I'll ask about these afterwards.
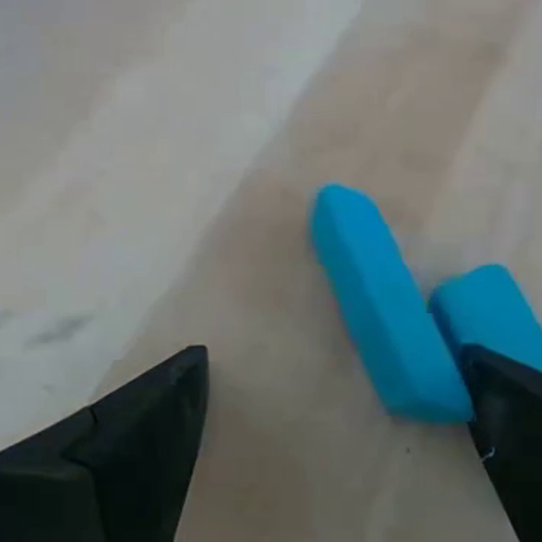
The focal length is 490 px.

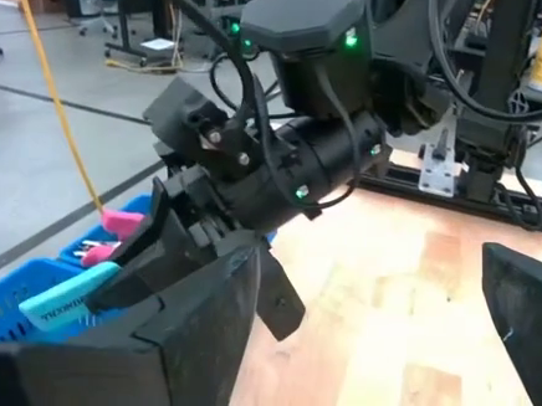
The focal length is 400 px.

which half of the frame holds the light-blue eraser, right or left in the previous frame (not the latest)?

right

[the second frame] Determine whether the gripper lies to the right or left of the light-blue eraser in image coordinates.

right

